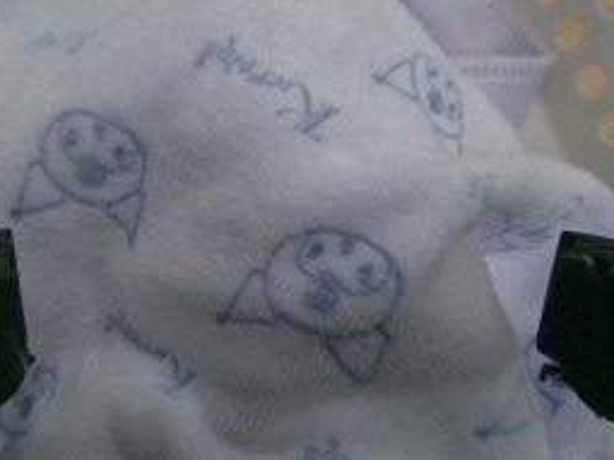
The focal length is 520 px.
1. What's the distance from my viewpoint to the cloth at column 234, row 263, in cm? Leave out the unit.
8.5
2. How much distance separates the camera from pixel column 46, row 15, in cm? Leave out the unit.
10.7
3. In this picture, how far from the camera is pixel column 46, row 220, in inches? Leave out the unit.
3.5
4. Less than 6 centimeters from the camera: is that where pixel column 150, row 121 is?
no
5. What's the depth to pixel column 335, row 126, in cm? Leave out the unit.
10.2
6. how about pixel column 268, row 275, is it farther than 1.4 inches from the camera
yes
